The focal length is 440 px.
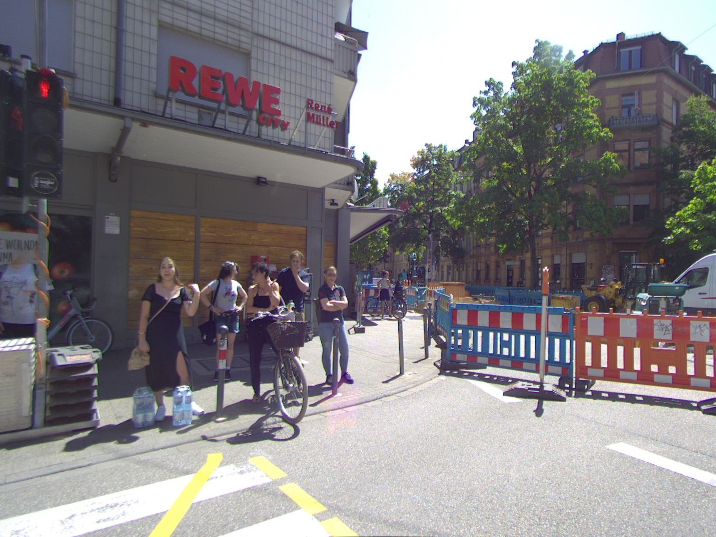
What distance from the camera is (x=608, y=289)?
795 inches

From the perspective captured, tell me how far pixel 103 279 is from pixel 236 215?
2.66 metres

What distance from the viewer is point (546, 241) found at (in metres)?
37.9

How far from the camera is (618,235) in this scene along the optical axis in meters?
29.2

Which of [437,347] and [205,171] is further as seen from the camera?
[205,171]

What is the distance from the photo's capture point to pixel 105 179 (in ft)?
26.8

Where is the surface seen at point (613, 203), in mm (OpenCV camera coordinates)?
(15795, -3857, 26269)

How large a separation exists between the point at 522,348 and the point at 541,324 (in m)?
2.52

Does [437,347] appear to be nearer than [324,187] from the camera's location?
Yes

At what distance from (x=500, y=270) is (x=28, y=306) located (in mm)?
45740

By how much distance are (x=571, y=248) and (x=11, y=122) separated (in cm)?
3632

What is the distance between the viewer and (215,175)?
921 centimetres

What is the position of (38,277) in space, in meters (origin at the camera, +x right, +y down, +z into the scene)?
(-3.65, 0.10, 5.31)

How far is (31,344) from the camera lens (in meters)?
4.90

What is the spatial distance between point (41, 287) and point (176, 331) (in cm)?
184

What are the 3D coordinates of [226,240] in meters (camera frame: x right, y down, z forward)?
(-2.71, -0.57, 9.34)

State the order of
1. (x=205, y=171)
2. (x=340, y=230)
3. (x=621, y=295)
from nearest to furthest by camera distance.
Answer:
(x=205, y=171)
(x=340, y=230)
(x=621, y=295)

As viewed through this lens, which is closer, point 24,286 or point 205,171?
point 24,286

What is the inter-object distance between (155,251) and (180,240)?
483mm

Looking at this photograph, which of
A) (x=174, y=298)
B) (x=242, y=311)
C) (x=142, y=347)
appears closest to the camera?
(x=174, y=298)

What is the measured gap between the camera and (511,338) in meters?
10.5

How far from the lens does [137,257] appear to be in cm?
837

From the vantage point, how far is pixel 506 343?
31.7ft
